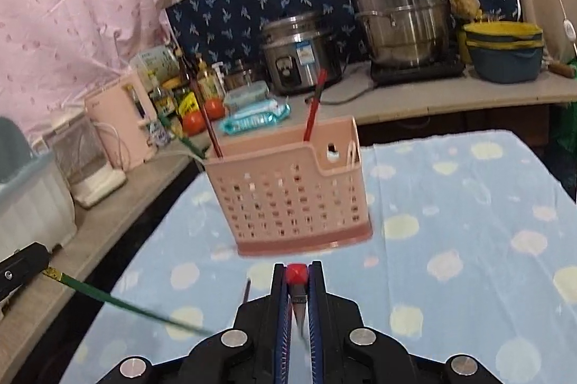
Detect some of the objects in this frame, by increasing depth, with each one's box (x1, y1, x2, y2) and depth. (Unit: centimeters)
1. pink plastic basket: [206, 118, 373, 256], 38.3 cm
2. blue wet wipes pack: [219, 99, 290, 135], 84.8 cm
3. silver rice cooker: [262, 12, 342, 95], 95.7 cm
4. red tomato: [182, 110, 206, 136], 98.6 cm
5. red tomato: [204, 98, 226, 121], 106.1 cm

